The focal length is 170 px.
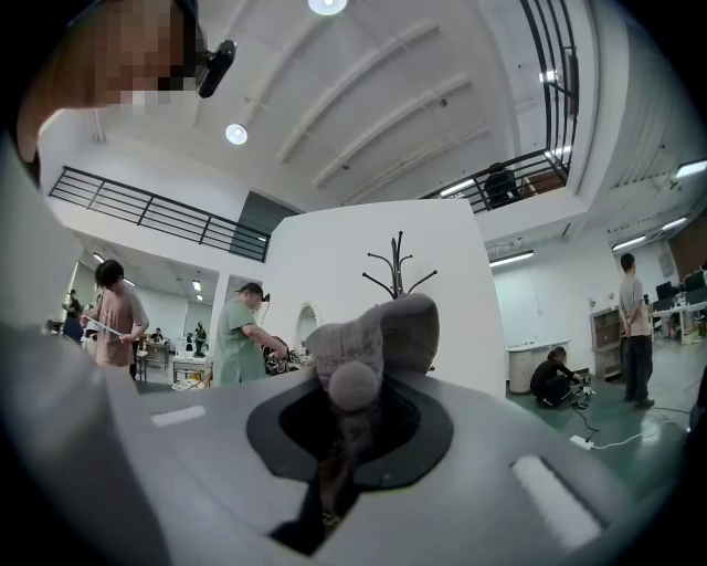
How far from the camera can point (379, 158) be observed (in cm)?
473.1

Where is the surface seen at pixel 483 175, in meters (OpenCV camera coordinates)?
(2.215, -1.834, 2.183)

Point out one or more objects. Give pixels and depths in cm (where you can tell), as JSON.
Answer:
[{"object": "grey fabric", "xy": [369, 331]}, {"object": "stand", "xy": [398, 261], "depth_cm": 89.5}]

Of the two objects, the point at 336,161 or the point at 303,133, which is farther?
the point at 336,161

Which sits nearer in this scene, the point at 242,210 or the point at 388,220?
the point at 388,220

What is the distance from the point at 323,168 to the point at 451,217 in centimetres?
574.1

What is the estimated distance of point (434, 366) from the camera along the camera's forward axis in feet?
2.758

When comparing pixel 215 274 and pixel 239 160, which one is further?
pixel 239 160

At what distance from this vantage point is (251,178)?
427.3 cm

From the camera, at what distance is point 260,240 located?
4022 mm

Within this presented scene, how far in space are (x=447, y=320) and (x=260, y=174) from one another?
249.62 inches

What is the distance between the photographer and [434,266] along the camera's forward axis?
1.008 metres

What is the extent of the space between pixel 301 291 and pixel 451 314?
71.68 inches

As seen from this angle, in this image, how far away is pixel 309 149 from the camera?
4.401 metres

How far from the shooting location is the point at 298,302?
2125mm

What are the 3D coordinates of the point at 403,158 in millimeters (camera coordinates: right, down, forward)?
(1587, -4029, 4665)

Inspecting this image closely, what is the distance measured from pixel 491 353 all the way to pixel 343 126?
570.0 cm

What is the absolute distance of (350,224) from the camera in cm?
177.4
